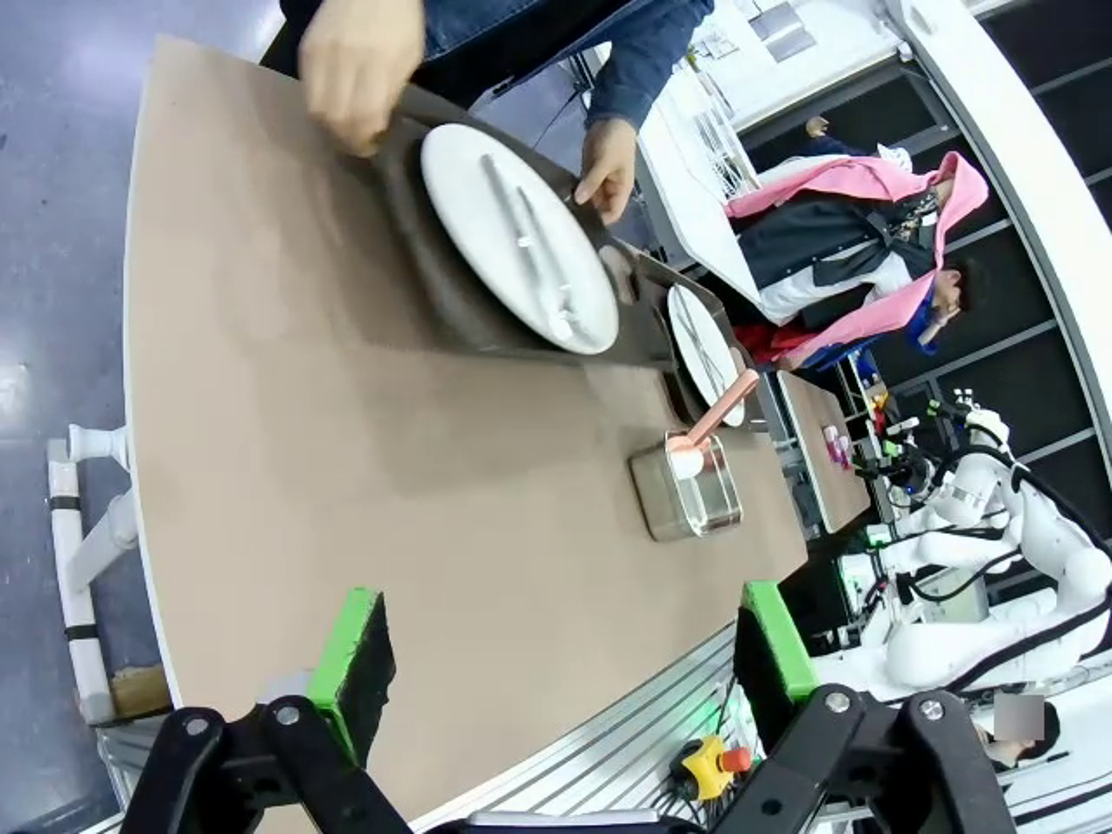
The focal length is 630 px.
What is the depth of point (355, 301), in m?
0.46
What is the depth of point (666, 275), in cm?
102.9
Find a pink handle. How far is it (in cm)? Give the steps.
Location: (742, 386)
Opposite edges: (689, 441), (756, 372)
Apparent span = sqrt((756 - 689)^2 + (441 - 372)^2) = 96 px
Physical span ≈ 11.1 cm
Distance = focal length * physical span / apparent span = 630 * 11.1 / 96 = 72.8 cm
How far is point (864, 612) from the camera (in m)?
2.02
